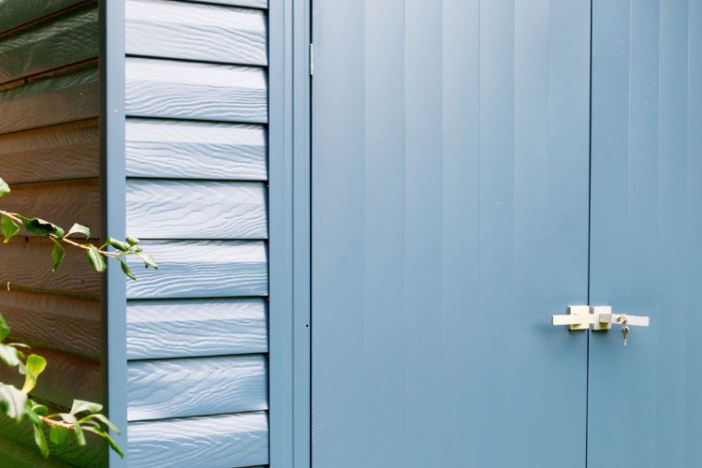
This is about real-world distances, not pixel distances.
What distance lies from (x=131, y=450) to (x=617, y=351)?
146cm

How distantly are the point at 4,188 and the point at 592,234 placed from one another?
168 centimetres

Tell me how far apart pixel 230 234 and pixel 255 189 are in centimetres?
13

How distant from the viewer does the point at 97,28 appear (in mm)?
2663

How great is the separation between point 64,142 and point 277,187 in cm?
55

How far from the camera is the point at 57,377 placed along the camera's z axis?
2.92 m

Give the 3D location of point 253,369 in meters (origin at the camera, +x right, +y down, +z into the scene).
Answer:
(-0.24, 0.33, 2.78)

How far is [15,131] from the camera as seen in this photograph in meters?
3.20

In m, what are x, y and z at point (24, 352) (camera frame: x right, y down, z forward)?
(-0.86, 0.32, 3.07)

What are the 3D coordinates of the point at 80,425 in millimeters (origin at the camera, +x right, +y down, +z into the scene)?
(-449, 320, 1910)

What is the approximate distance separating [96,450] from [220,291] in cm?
46

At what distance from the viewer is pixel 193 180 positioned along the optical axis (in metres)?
2.71

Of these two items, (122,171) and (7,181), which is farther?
(7,181)

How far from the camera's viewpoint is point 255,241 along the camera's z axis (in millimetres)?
2785

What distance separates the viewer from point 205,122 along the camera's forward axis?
273 cm

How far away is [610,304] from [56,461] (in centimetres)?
160

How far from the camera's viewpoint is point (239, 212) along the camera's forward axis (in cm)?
276

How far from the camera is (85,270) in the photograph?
274cm

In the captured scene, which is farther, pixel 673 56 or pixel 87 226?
pixel 673 56

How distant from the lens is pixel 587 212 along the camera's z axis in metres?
3.25
